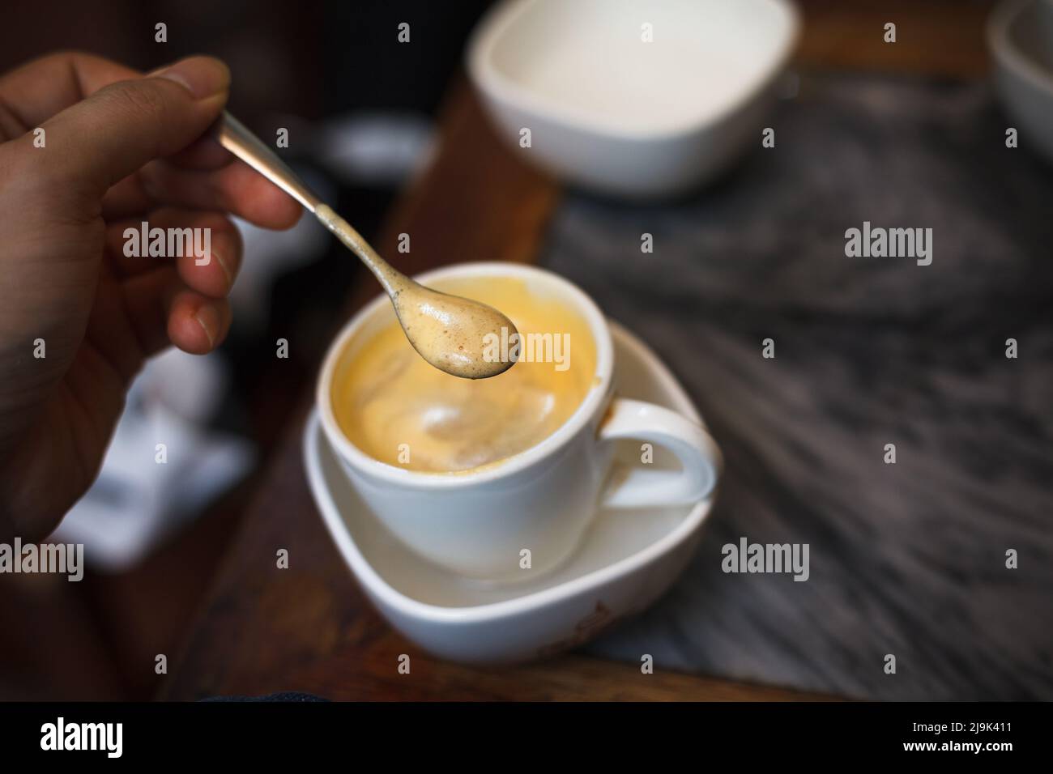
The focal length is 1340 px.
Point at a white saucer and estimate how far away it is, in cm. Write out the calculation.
Location: (537, 602)
Edge pixels: (364, 590), (708, 511)
Apparent size = sqrt((708 - 364)^2 + (590 - 511)^2) = 353 px
Actual size ≈ 9.4 cm
Distance from the camera = focal length * actual size / apparent size = 1340 * 9.4 / 353 = 35.7 cm
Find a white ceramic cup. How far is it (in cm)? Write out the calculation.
Location: (526, 478)
Edge pixels: (343, 462), (718, 459)
Apparent size = sqrt((718 - 343)^2 + (462 - 459)^2) = 375 px
Actual size ≈ 9.6 cm
Distance from the camera = focal length * actual size / apparent size = 1340 * 9.6 / 375 = 34.3 cm
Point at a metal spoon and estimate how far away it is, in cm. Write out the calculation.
Location: (411, 299)
Edge pixels: (217, 122), (499, 373)
Apparent size = sqrt((499 - 217)^2 + (373 - 122)^2) = 378 px
Actual size ≈ 10.1 cm
Distance from the camera = focal length * actual size / apparent size = 1340 * 10.1 / 378 = 35.8 cm
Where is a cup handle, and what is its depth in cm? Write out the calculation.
Location: (669, 438)
Edge pixels: (607, 413), (708, 494)
Apparent size = sqrt((708 - 607)^2 + (494 - 413)^2) = 129 px
Actual size ≈ 3.3 cm
Distance from the camera = focal length * actual size / apparent size = 1340 * 3.3 / 129 = 34.3 cm
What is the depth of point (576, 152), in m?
0.48
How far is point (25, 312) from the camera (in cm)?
34.3
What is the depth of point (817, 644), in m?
0.38
